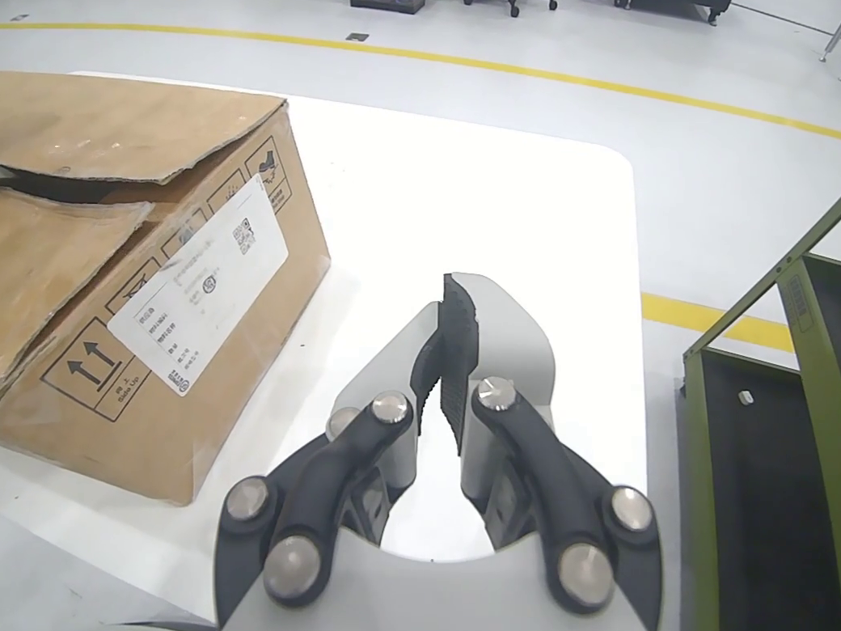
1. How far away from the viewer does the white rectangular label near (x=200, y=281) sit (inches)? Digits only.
9.2
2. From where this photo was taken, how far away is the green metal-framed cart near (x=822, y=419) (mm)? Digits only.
495
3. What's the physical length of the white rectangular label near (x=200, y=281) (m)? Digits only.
0.128
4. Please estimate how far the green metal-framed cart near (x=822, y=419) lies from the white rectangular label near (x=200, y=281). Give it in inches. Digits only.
28.9
